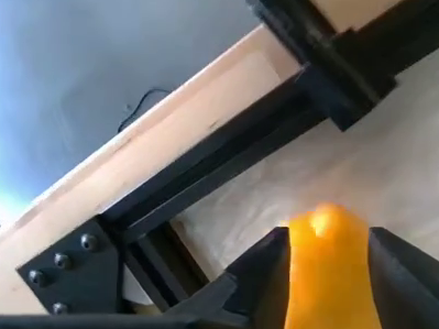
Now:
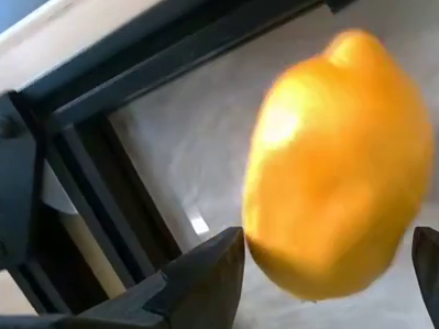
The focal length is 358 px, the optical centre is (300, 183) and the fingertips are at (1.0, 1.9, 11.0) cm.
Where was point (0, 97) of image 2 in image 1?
[89, 220]
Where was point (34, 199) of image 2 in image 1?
[118, 297]
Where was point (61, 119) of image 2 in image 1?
[136, 231]
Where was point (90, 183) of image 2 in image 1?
[162, 277]
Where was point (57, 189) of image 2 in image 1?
[135, 286]
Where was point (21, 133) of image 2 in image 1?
[106, 247]
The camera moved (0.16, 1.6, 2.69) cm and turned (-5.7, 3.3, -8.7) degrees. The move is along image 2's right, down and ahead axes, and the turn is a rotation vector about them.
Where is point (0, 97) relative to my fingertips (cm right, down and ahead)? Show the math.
In image 1: (89, 220)
Lens distortion: small
Without the rotation = (89, 220) rotated by (5.7, -3.3, 8.7) degrees = (60, 150)
Parallax in x = 60 - 0 = 60 px
Pixels from centre = 60 - 300 = -240 px
Depth = (focal length * move right - pixels from centre * move ahead) / parallax = (358 * 0.16 - (-240) * 2.69) / 60 = (57.28 - (-645.6)) / 60 = 702.88 / 60 = 11.7 cm
Right of the camera: about -10.0 cm
Down from the camera: about -2.9 cm
From the fingertips = (right, down, depth) - fingertips = (-10.0, -2.9, 11.7) - (1.0, 1.9, 11.0) = (-11.0, -4.8, 0.7) cm
If I closed now, would that point be between the fingertips? no
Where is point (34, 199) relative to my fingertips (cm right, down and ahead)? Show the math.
In image 1: (118, 297)
Lens distortion: small
Without the rotation = (118, 297) rotated by (5.7, -3.3, 8.7) degrees = (83, 232)
Parallax in x = 83 - 34 = 49 px
Pixels from centre = 83 - 300 = -217 px
Depth = (focal length * move right - pixels from centre * move ahead) / parallax = (358 * 0.16 - (-217) * 2.69) / 49 = (57.28 - (-583.73)) / 49 = 641.01 / 49 = 13.1 cm
Right of the camera: about -9.9 cm
Down from the camera: about 0.6 cm
From the fingertips = (right, down, depth) - fingertips = (-9.9, 0.6, 13.1) - (1.0, 1.9, 11.0) = (-10.9, -1.3, 2.1) cm
If I closed now, would that point be between the fingertips? no
